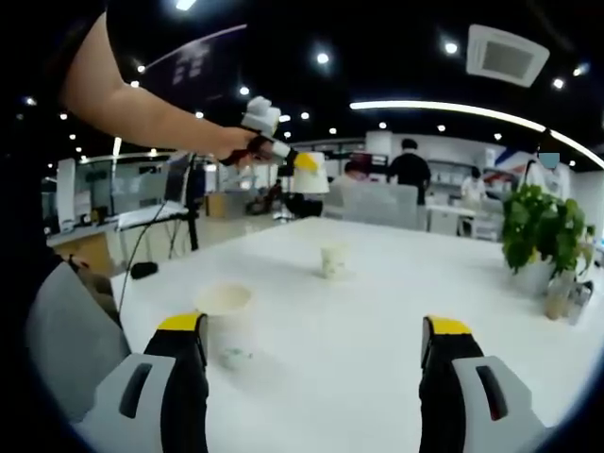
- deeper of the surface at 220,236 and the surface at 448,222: The surface at 220,236
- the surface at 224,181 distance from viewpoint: 5.23 metres
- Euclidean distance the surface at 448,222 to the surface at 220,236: 3.95 metres
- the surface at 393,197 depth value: 1.10 metres
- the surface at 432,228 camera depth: 2.45 metres
